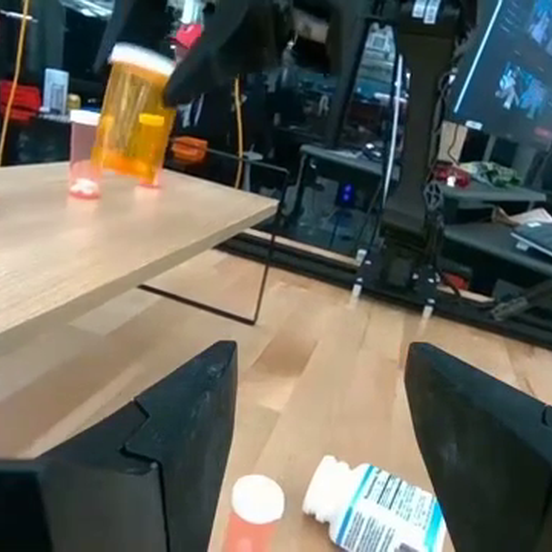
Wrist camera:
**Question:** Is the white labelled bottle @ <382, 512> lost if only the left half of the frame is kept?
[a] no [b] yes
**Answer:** [b] yes

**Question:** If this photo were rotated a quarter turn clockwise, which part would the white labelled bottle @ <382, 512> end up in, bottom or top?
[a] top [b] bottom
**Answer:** [b] bottom

